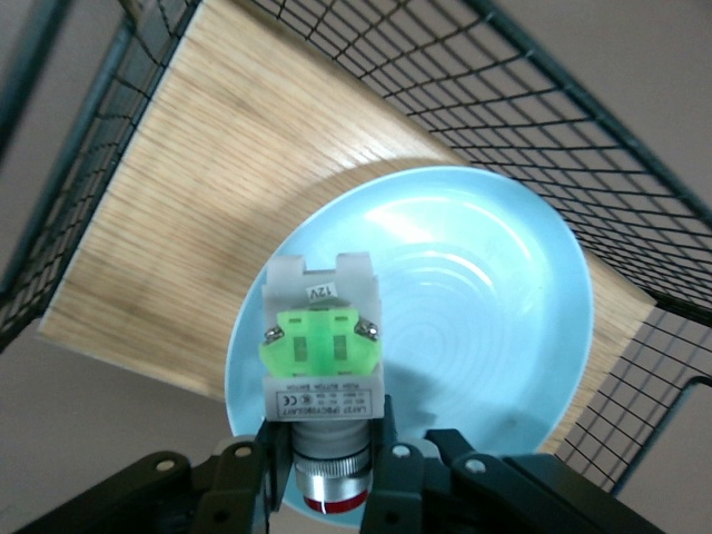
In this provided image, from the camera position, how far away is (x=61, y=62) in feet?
0.894

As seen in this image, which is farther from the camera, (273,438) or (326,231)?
(326,231)

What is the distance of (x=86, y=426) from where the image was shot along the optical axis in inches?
13.52

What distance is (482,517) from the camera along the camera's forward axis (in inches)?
4.02

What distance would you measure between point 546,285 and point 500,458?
12.9 cm

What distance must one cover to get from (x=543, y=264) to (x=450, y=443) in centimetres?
12.4

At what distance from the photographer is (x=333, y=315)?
0.125 meters

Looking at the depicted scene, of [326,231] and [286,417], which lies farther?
[326,231]

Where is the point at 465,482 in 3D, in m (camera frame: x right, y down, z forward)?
(0.026, 0.052, 0.105)

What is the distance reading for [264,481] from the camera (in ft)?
0.344

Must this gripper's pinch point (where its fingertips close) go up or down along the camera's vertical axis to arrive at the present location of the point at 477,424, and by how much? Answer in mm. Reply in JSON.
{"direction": "down", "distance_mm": 22}

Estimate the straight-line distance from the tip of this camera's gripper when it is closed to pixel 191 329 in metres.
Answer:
0.077

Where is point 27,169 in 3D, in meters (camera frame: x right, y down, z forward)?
(-0.221, -0.068, 0.284)

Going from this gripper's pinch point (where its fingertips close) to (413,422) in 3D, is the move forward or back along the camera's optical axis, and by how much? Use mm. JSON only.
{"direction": "forward", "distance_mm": 64}

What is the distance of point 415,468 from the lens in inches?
4.32

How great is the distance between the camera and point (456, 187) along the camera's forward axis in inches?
7.44

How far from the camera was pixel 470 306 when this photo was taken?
0.217m

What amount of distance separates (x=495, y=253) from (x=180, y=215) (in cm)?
14.4

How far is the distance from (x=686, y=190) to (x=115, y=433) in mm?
406

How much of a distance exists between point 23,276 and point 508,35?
180 mm

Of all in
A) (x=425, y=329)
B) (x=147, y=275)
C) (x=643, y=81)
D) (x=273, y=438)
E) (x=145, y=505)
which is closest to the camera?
(x=145, y=505)

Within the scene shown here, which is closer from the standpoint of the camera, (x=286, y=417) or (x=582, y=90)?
(x=582, y=90)

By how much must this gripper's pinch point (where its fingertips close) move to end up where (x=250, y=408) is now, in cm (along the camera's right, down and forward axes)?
(-3.5, -0.4, 1.7)

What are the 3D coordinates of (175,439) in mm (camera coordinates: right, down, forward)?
(-159, 145, 369)

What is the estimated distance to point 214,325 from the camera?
0.191 meters

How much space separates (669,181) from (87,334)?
0.214 meters

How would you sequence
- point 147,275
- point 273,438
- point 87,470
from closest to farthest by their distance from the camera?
point 273,438
point 147,275
point 87,470
